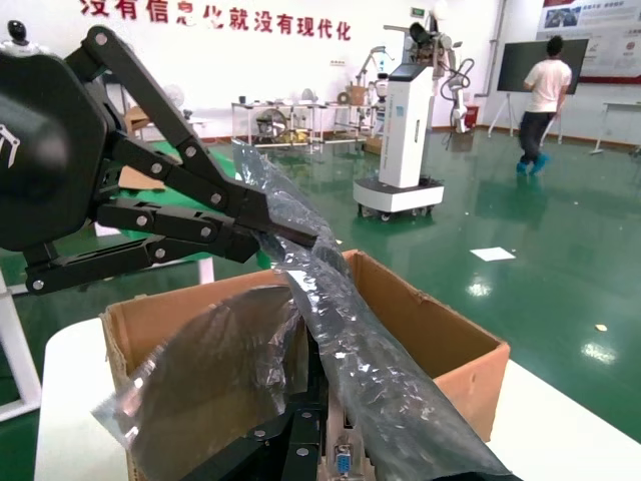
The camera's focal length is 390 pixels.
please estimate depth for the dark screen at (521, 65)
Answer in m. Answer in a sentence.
From the viewpoint of this photo, the dark screen at (521, 65) is 5.89 metres away.

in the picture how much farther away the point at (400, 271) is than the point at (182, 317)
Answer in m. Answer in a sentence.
Compared with the point at (182, 317), the point at (400, 271) is farther from the lens by 1.98 metres.

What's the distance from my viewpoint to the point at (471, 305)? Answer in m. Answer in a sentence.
The image puts the point at (471, 305) at a depth of 2.06 metres.

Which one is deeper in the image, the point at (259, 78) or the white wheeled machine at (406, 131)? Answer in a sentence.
Comparing the point at (259, 78) and the white wheeled machine at (406, 131), the more distant object is the point at (259, 78).

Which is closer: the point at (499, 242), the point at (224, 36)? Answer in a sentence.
Of the point at (224, 36) and the point at (499, 242), the one nearer the lens is the point at (499, 242).

